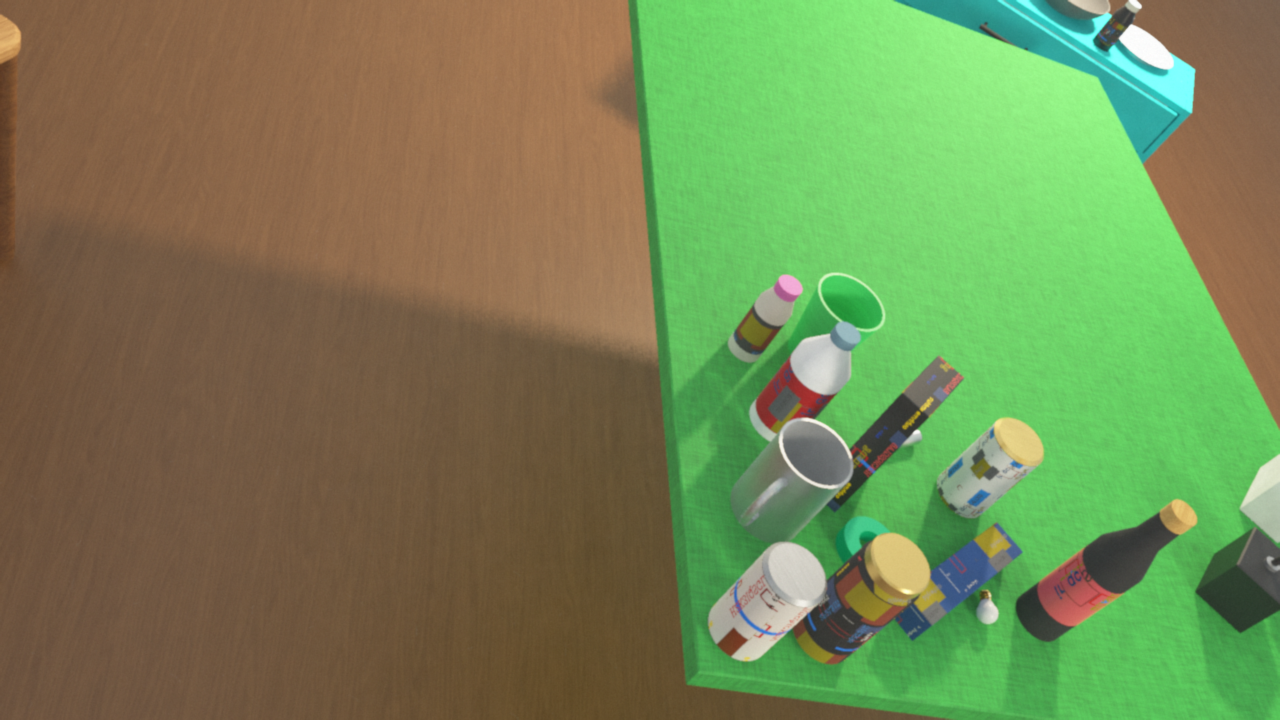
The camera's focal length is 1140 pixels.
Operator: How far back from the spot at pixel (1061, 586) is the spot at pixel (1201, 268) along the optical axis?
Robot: 2.39 metres
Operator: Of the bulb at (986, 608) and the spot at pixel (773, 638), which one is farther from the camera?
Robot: the bulb at (986, 608)
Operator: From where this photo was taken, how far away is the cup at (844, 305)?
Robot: 1.41 metres
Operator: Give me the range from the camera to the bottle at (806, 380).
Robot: 1.23 metres
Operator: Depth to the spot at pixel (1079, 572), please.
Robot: 1.21 metres
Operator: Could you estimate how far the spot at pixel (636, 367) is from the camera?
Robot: 2.34 metres
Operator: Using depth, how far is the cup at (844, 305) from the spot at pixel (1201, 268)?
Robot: 2.70 metres
